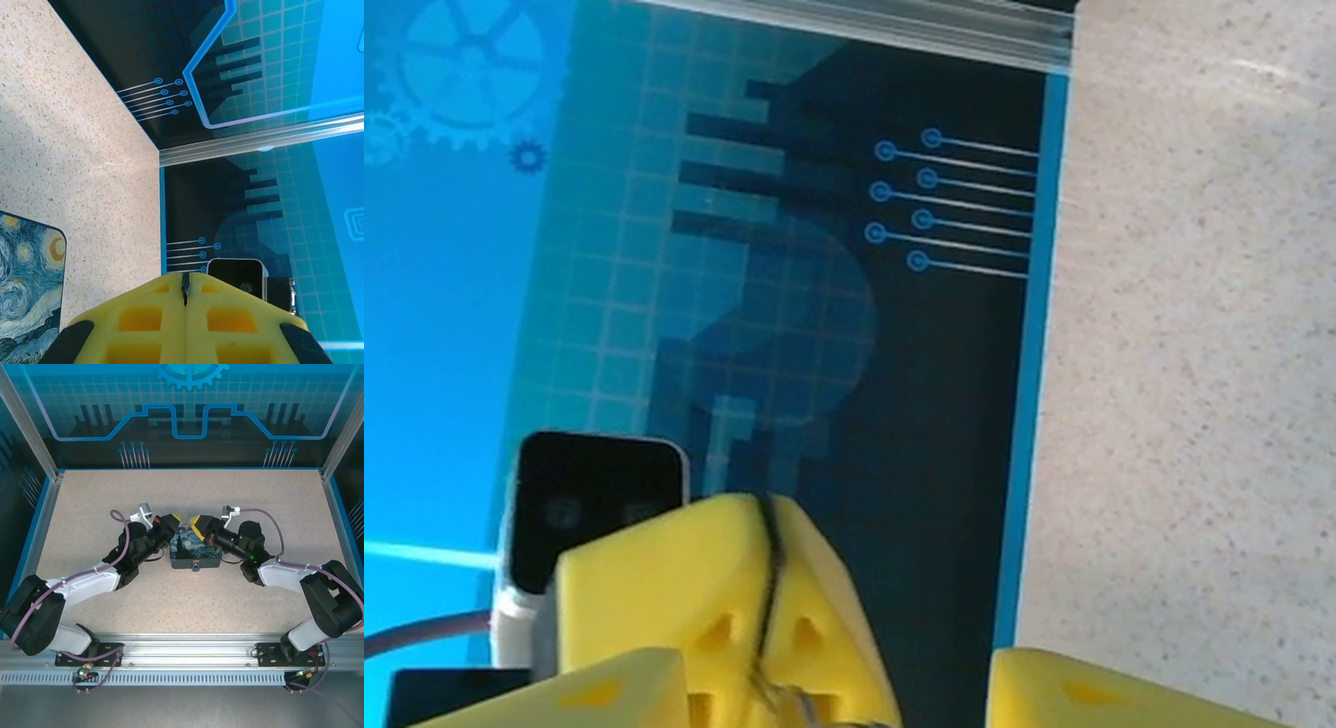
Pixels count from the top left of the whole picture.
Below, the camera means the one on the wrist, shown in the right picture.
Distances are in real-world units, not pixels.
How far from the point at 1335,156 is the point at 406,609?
67.7 cm

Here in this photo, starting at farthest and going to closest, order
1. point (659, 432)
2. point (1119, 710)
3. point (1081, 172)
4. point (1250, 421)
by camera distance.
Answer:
point (659, 432), point (1081, 172), point (1250, 421), point (1119, 710)

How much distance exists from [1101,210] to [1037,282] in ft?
0.51

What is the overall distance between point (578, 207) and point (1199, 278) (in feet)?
1.60

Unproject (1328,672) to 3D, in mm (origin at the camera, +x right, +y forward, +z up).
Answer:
(175, 326, -113)

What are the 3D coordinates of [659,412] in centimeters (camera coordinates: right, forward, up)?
(-15.5, 71.3, -3.9)

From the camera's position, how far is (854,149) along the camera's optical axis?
76.1 cm

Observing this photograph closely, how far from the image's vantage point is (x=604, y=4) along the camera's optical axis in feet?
2.44

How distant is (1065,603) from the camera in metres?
0.57

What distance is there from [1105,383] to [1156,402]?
7.3 cm

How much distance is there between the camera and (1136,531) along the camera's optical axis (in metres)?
0.49

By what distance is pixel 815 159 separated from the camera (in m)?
0.76

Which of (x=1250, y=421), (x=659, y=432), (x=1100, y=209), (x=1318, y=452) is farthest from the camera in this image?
(x=659, y=432)

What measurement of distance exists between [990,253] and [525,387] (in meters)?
0.40

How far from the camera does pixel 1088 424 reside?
57.9 centimetres

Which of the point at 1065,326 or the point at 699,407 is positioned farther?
the point at 699,407

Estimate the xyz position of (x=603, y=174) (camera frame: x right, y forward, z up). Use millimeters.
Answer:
(-206, 729, 157)

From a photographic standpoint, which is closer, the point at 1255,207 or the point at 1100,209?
the point at 1255,207

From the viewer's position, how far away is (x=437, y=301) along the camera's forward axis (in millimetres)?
697

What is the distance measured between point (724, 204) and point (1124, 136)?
1.068 feet

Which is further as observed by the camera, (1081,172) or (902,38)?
(902,38)

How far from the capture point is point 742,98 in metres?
0.75

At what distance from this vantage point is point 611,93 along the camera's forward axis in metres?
0.74
